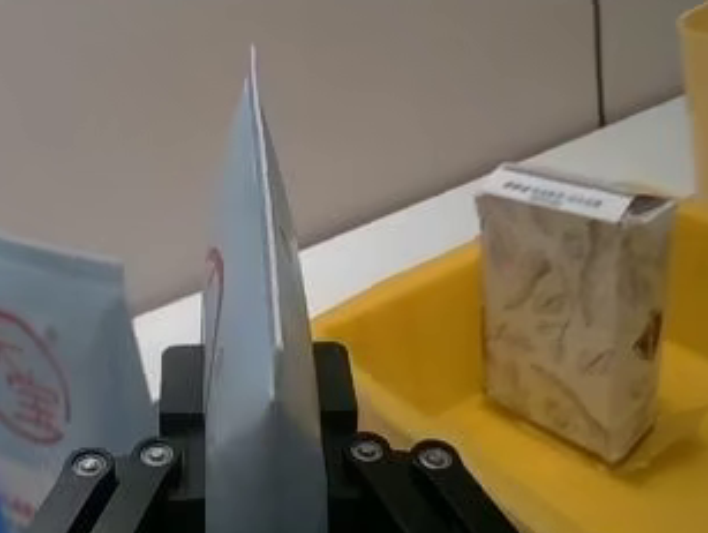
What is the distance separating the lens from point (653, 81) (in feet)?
2.373

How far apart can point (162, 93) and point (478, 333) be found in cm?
22.4

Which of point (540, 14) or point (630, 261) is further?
point (540, 14)

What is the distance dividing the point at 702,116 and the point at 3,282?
35.9cm

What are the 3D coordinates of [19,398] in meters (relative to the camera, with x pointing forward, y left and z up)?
(0.227, 0.087, -0.034)

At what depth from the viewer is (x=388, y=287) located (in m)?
0.381

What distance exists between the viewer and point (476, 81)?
0.640 meters

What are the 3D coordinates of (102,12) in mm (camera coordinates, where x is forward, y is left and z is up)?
(461, 131, 133)

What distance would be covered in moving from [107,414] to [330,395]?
0.075 metres

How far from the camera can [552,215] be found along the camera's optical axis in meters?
0.334

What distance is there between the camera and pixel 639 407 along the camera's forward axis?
357mm

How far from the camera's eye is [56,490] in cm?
14.3

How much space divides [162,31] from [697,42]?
266 millimetres

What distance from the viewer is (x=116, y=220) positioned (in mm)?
504

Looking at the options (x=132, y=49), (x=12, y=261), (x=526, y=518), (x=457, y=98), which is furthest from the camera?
(x=457, y=98)

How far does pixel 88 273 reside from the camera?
0.201 meters

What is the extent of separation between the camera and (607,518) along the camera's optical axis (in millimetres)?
344

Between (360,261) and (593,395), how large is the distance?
0.249 metres

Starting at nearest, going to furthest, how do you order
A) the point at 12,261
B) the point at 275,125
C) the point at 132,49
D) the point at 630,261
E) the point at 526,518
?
the point at 12,261
the point at 526,518
the point at 630,261
the point at 132,49
the point at 275,125

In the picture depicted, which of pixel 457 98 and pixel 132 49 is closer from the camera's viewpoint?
pixel 132 49

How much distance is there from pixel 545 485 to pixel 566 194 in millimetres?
111

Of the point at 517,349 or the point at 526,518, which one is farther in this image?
the point at 517,349

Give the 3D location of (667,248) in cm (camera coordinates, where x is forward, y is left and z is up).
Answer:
(33.3, -10.7, 0.6)
